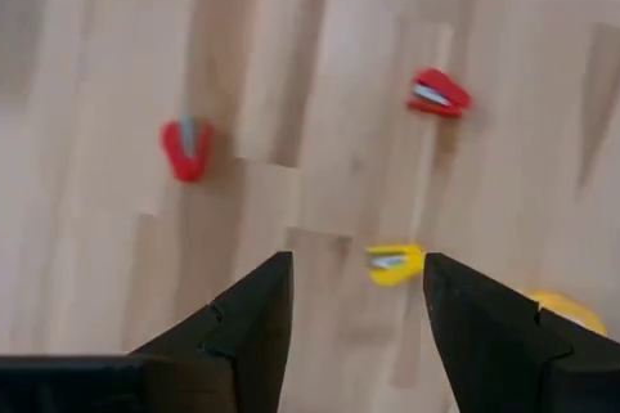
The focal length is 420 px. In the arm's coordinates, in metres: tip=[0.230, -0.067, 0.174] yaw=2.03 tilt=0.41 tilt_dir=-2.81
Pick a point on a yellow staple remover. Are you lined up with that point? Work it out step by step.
Yellow staple remover: at (394, 263)
Spot straight below the gripper: (323, 248)
Error right in the image ≈ 0.046 m
Error up in the image ≈ -0.009 m
Image right, in the arm's axes = (cos(yaw), sin(yaw)) = (cos(2.03), sin(2.03)) = (-0.443, 0.896)
Image up, in the arm's axes = (-sin(yaw), cos(yaw)) = (-0.896, -0.443)
Move = error right × image right + error up × image up = 0.046 × (-0.443, 0.896) + (-0.009) × (-0.896, -0.443) = (-0.012, 0.045) m
Target = tip + move = (0.230, -0.067) + (-0.012, 0.045) = (0.218, -0.022) m
Length of the move = √((-0.012)² + 0.045²) = 0.047 m
Lined up (within 0.02 m)? 0.047 ≥ 0.02, so no
